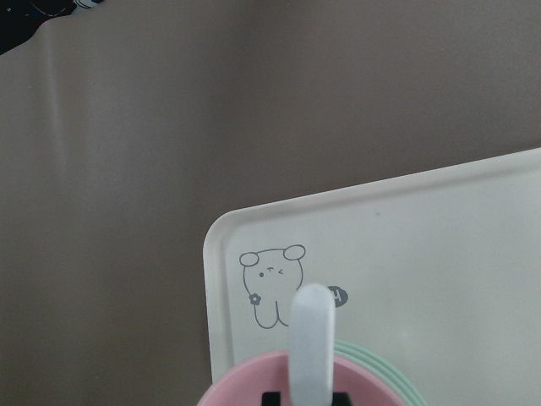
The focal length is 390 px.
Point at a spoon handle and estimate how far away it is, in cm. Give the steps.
Position in the image: (311, 342)
Edge pixels: (288, 344), (334, 344)
Size in pixels = 334 - 288 = 46 px
Real size ≈ 1.9 cm
Depth = focal length * real size / size in pixels = 390 * 1.9 / 46 = 16.1 cm
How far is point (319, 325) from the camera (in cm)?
15.5
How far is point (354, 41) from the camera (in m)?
0.322
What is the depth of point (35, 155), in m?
0.467
